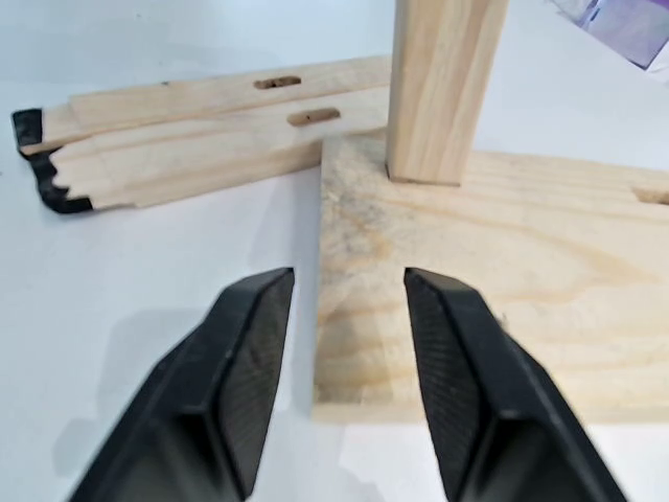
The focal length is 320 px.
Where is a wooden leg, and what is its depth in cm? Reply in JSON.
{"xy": [446, 39], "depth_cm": 11.5}
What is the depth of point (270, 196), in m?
0.173
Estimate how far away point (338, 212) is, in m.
0.139
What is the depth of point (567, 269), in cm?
13.7
